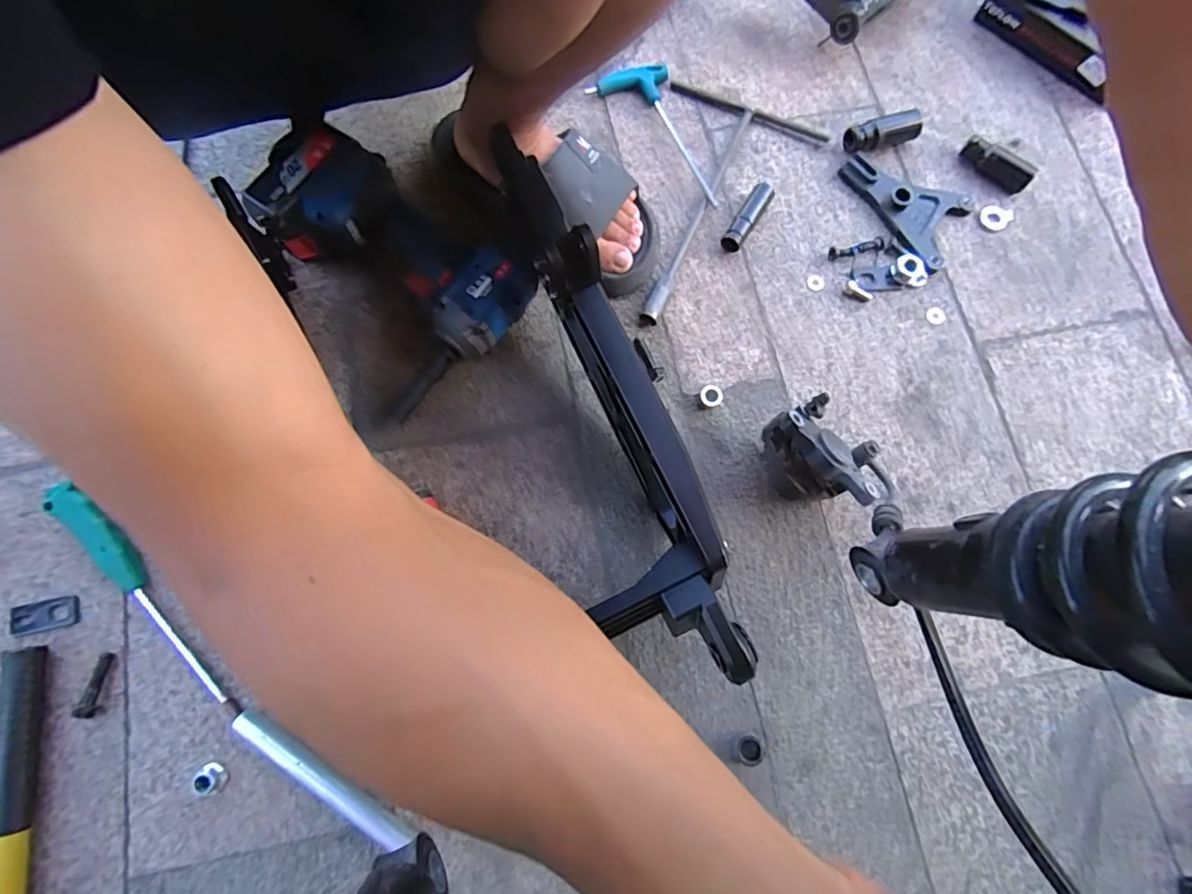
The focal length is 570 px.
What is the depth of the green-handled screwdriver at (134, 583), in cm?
46.5
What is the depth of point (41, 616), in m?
0.467
